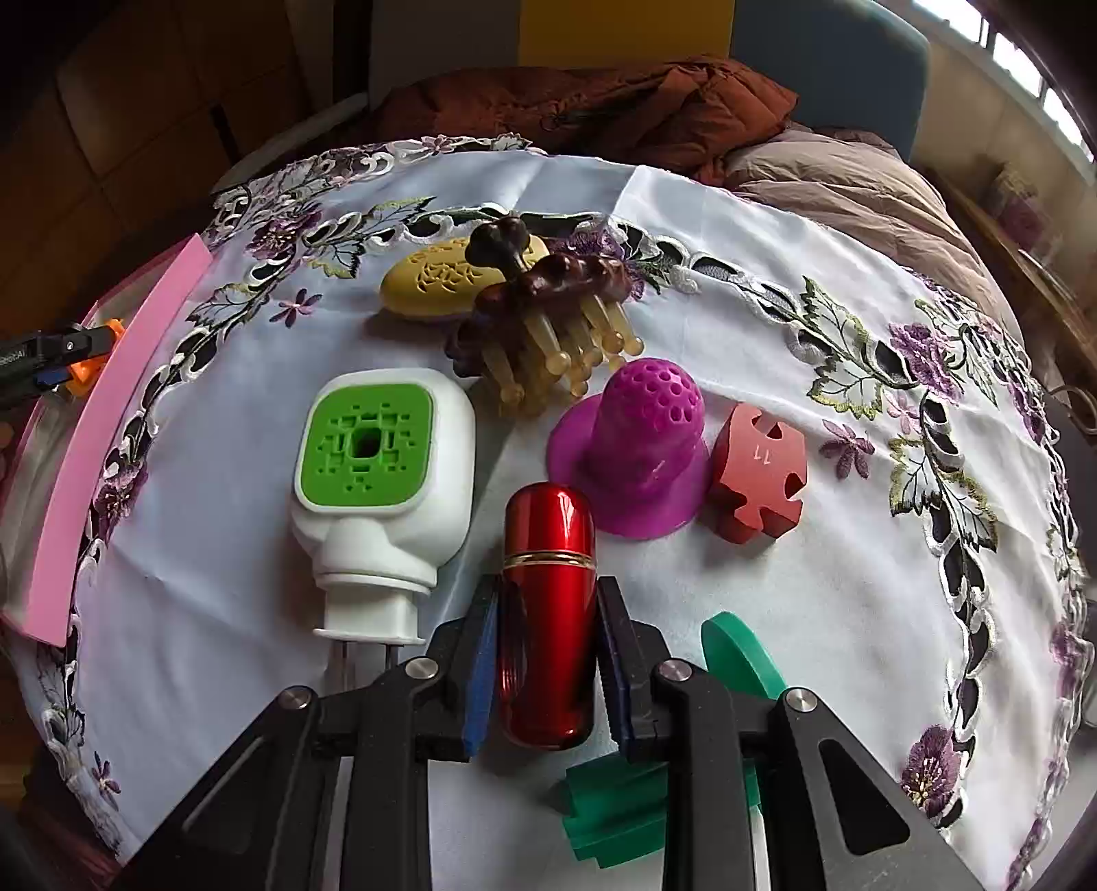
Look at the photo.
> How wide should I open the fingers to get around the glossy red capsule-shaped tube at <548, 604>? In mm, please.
My estimate is 24mm.
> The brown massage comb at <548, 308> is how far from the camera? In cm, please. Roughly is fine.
It's 11cm away.
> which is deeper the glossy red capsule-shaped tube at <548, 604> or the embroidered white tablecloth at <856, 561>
The embroidered white tablecloth.
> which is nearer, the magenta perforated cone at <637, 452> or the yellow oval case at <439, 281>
That's the magenta perforated cone.
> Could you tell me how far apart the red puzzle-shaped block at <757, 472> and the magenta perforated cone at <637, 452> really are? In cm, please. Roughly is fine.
~5cm
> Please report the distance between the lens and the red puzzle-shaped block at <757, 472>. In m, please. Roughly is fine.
Estimated at 0.13m.
